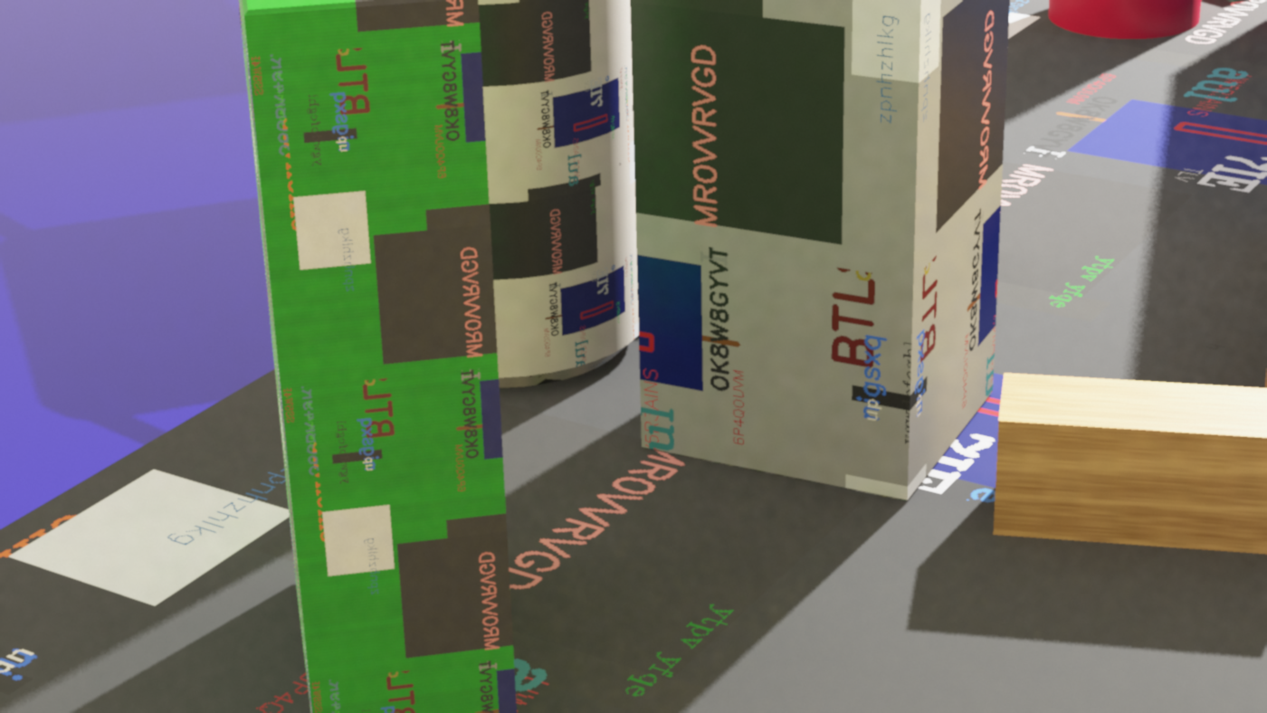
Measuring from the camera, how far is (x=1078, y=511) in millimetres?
565

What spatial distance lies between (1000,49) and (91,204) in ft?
9.17

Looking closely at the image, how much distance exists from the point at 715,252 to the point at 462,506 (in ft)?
0.48

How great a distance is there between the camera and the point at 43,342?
283.9 centimetres

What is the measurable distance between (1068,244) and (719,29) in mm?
217

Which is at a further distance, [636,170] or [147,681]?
[636,170]

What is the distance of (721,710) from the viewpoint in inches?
19.92

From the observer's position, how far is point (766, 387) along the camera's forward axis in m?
0.59

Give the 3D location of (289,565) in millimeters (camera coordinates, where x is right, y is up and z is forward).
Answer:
(-83, -50, 567)

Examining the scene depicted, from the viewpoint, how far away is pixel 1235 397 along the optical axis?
1.861 ft

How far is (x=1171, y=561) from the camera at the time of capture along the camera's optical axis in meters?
0.56

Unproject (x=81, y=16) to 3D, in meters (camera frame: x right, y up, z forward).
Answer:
(-0.954, 0.588, 4.079)

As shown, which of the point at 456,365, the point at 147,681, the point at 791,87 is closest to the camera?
the point at 456,365

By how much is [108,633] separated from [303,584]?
0.10m

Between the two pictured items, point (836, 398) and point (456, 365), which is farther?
point (836, 398)

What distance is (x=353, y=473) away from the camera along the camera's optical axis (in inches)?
17.86

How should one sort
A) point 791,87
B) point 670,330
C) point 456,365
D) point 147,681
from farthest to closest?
1. point 670,330
2. point 791,87
3. point 147,681
4. point 456,365

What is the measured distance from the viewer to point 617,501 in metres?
0.59

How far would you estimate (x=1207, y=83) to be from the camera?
875 millimetres

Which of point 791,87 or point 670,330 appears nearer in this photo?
point 791,87

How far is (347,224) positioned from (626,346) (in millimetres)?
250

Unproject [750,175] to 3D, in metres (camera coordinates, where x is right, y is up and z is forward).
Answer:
(0.028, 0.044, 0.571)

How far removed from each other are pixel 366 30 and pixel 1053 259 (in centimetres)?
35.7
